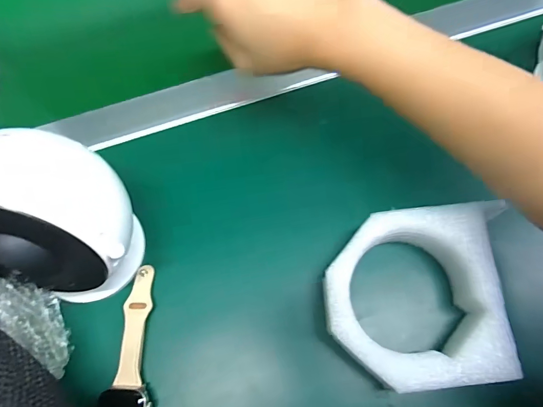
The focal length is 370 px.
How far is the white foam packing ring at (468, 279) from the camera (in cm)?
25.6
